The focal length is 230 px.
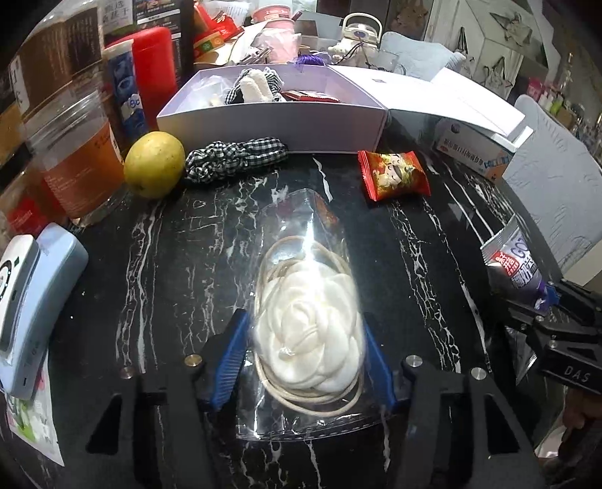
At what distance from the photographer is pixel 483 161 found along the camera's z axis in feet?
0.819

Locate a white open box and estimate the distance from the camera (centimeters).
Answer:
(272,115), 18.6 centimeters

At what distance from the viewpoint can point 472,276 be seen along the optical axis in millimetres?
156

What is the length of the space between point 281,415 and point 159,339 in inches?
3.19

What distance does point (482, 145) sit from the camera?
23.5 cm

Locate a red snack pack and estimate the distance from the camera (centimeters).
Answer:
(393, 176), 18.2 centimeters

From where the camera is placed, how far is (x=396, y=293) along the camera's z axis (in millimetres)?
143

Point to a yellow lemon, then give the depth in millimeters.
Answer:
[154, 163], 142 millimeters

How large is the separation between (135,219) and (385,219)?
20.9cm

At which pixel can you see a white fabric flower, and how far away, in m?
[308,320], 0.094 m

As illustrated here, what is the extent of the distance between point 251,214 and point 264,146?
0.218 feet

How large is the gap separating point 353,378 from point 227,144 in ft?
0.623

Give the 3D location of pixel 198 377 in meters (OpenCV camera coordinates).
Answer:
(-0.035, 0.046, 0.065)

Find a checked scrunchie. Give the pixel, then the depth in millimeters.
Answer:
[234,157], 181 millimeters

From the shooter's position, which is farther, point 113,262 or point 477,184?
point 477,184

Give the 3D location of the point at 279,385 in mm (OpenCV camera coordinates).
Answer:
(-10, 61, 88)

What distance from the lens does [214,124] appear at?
0.180m

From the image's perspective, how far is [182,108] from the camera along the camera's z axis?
225 mm

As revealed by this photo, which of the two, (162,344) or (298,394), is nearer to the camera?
(298,394)

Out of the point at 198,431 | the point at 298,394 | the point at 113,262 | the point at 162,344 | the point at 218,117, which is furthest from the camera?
the point at 218,117

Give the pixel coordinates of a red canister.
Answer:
(158, 70)

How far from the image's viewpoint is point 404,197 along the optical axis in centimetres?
20.2

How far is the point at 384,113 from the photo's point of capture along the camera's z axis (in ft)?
0.646
